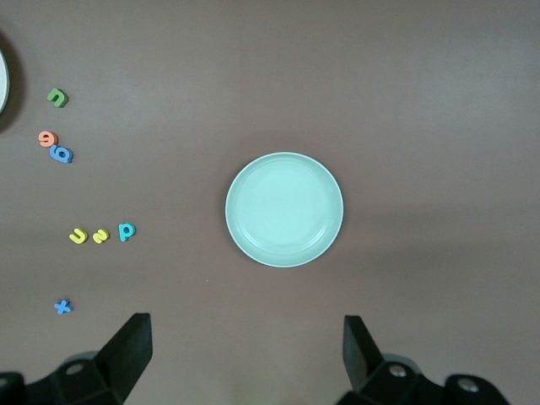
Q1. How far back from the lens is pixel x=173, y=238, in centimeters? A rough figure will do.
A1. About 58 cm

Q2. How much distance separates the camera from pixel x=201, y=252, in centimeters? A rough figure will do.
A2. About 59 cm

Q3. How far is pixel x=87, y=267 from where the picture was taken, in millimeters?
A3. About 592 mm

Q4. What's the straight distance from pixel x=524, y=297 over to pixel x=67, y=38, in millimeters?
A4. About 921 mm

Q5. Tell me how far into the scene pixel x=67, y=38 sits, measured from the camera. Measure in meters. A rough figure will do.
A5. About 0.52 m

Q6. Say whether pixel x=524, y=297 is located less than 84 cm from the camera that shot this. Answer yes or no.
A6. Yes

